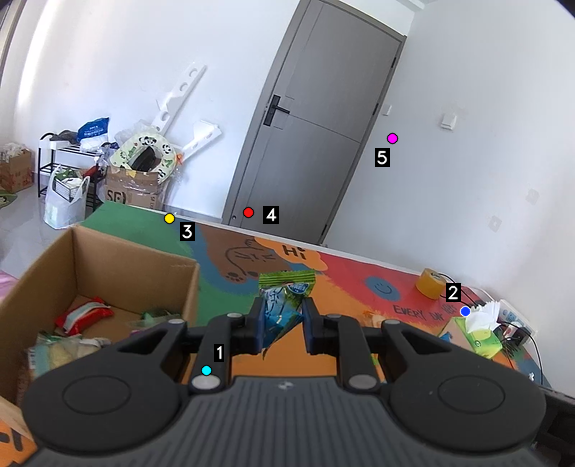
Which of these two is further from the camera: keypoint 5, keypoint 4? keypoint 4
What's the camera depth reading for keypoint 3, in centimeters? 51.8 cm
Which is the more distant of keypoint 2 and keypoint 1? keypoint 2
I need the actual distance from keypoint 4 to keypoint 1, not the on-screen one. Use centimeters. 201.6 cm
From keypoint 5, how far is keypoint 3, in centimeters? 155.6 cm
